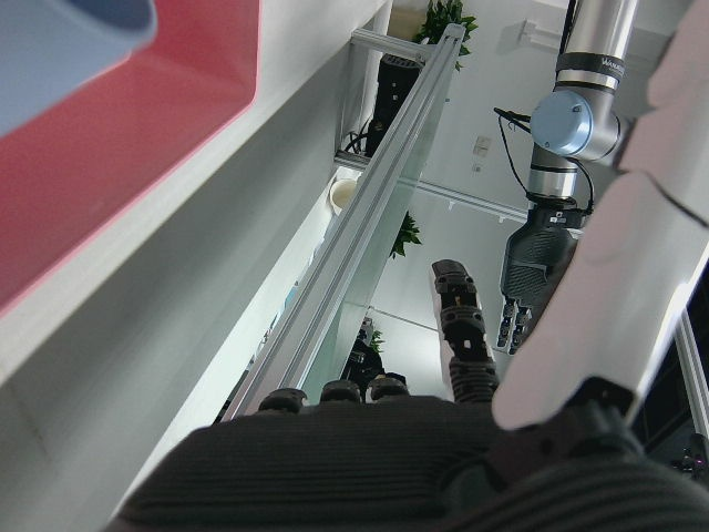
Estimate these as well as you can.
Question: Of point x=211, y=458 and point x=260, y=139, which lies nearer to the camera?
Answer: Point x=211, y=458

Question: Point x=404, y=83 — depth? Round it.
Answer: About 111 centimetres

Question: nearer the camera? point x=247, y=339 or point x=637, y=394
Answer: Point x=637, y=394

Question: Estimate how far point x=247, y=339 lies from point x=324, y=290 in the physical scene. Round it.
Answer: About 49 centimetres

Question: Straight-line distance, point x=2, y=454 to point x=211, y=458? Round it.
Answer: About 42 centimetres

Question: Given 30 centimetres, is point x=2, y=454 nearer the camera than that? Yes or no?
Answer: No

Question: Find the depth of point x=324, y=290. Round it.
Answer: About 48 centimetres

